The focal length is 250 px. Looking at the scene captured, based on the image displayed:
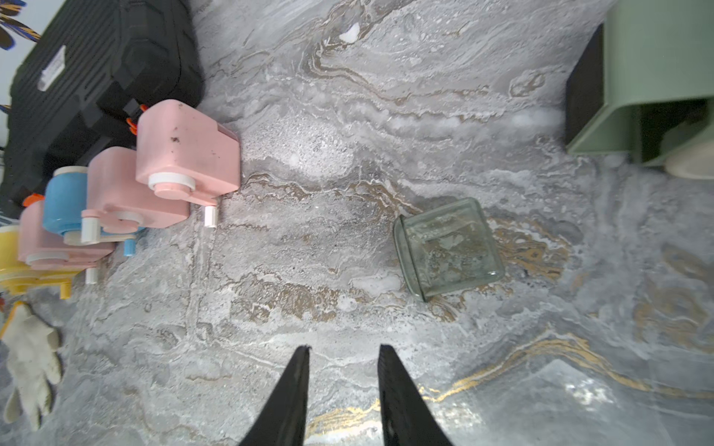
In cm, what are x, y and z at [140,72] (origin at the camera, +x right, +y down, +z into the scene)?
(-22.0, -14.5, 26.6)

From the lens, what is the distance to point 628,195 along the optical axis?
0.14 m

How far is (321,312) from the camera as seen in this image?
0.21 m

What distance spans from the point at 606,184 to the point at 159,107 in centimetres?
33.5

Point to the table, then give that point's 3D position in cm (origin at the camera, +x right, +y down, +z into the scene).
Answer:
[347, 115], at (0.1, -8.8, 23.0)

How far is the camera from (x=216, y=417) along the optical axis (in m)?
0.24

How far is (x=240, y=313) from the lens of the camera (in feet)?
0.81

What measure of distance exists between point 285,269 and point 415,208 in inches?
5.00

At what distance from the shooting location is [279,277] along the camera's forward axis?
234mm

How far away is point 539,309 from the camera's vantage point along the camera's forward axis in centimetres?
15.1

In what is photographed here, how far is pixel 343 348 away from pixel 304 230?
9.8cm

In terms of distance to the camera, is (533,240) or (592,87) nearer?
(592,87)

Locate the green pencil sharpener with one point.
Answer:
(656, 77)

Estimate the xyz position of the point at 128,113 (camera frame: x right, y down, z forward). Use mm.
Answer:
(-261, -117, 300)

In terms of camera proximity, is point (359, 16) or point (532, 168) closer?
point (532, 168)

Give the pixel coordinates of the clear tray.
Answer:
(447, 249)

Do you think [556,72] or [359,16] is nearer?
[556,72]

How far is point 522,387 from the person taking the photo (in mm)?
149

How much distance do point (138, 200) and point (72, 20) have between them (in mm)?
347

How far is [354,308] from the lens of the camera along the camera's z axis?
199mm
